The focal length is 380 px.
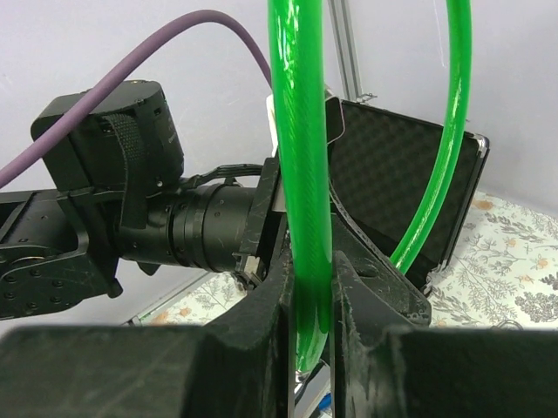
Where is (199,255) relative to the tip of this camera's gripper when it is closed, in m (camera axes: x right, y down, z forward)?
(-0.062, 0.009, 0.090)

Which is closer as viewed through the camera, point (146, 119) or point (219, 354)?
point (219, 354)

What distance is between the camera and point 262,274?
198 mm

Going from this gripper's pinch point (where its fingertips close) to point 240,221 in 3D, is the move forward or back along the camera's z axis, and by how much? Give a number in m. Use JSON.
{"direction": "forward", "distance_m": 0.078}

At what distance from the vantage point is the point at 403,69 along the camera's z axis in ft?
2.360

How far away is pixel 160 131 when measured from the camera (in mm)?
222

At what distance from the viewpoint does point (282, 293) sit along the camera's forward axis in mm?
99

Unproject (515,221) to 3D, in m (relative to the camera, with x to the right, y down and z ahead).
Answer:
(0.413, 0.022, 0.618)

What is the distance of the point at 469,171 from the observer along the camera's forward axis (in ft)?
1.607

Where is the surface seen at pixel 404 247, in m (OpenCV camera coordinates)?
(0.074, 0.023, 0.216)

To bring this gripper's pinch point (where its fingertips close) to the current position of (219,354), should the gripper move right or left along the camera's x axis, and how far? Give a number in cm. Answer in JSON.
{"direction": "left", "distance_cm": 2.0}

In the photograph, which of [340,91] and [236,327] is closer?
[236,327]

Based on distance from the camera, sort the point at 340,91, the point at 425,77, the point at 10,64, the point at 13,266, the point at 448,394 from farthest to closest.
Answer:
the point at 340,91, the point at 425,77, the point at 10,64, the point at 13,266, the point at 448,394

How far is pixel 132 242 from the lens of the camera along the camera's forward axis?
252mm

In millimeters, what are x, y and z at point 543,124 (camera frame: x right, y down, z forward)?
(414, -134, 551)

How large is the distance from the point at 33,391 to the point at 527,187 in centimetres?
75.6

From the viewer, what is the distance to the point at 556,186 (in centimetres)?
58.4

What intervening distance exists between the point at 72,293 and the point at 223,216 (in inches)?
4.17

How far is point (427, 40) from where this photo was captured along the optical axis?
2.108ft

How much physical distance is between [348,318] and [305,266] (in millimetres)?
33

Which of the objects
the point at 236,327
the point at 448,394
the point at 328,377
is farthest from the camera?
the point at 328,377

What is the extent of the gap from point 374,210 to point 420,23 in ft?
1.103

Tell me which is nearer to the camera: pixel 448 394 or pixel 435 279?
pixel 448 394

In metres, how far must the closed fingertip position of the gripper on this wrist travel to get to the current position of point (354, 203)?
0.548

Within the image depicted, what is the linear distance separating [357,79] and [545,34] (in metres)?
0.399

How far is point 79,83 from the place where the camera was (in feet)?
1.898

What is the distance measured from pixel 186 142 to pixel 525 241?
60.8cm
